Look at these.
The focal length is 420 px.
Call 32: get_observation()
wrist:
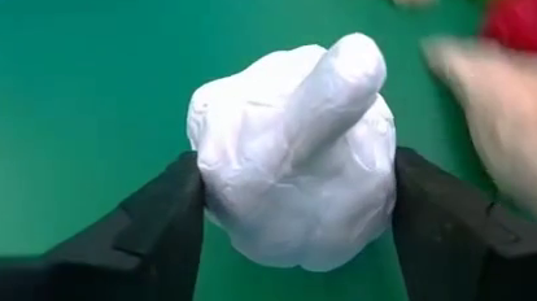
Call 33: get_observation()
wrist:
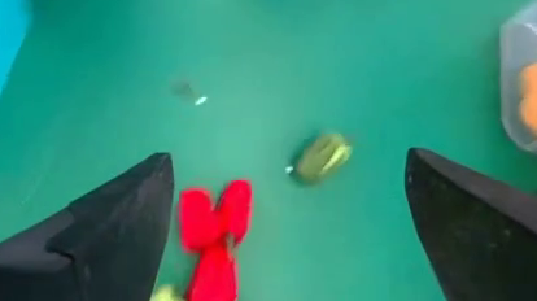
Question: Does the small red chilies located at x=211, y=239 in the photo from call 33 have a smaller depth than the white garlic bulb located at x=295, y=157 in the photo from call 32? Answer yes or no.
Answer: No

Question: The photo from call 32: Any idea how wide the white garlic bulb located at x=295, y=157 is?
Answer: 4.4 cm

